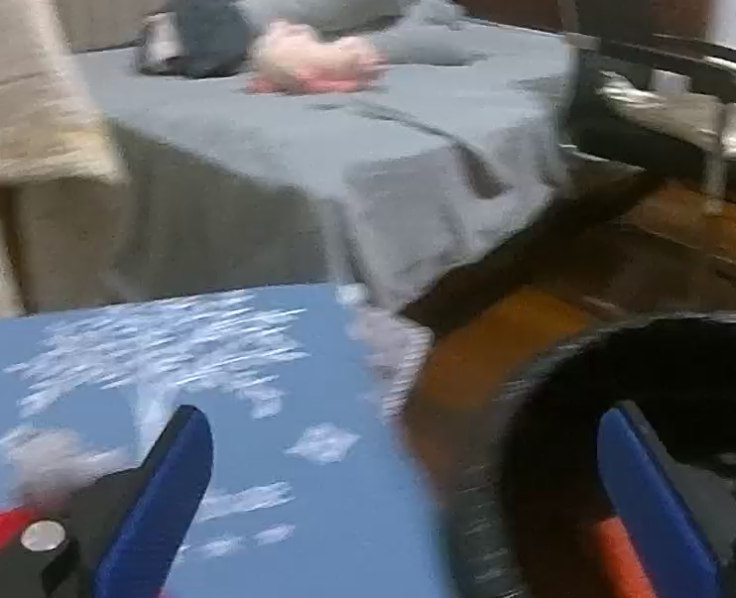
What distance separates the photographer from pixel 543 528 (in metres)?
0.343

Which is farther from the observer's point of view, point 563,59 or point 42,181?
point 563,59

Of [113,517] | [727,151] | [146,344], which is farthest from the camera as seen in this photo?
[727,151]

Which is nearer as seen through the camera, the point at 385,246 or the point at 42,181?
the point at 42,181

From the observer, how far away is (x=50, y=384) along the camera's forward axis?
1.215 feet

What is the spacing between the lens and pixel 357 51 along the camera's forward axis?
1.225 metres

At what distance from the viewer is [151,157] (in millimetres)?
1165

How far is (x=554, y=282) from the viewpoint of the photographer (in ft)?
4.800

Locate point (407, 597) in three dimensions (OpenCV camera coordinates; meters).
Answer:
(0.016, 0.135, 0.251)

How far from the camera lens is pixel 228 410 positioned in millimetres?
359

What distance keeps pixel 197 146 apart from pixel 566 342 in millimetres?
855

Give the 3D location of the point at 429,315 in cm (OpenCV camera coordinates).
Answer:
(12.2, 3.4, 119.8)

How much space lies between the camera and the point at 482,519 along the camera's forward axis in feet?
0.882

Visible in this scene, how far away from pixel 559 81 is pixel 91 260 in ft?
4.174

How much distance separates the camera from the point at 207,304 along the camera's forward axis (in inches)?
17.99

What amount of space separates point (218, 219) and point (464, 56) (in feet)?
3.192

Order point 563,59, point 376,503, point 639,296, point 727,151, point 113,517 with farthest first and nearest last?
point 563,59
point 639,296
point 727,151
point 376,503
point 113,517

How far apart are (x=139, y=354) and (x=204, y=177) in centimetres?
68.4

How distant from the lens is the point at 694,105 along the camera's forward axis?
1.171 metres

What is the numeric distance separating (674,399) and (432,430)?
670 millimetres

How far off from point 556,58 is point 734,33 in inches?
36.94

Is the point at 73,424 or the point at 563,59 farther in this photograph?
the point at 563,59

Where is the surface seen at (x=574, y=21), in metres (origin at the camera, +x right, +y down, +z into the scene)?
(0.450, -0.603, 1.174)
